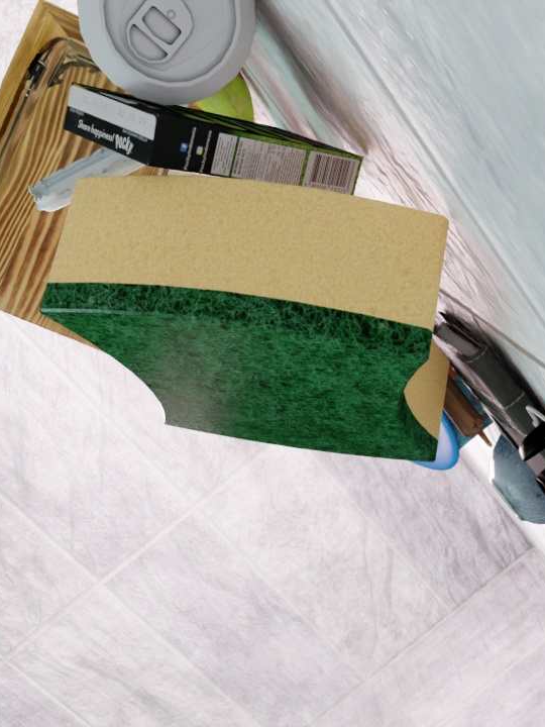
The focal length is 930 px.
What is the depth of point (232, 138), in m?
0.51
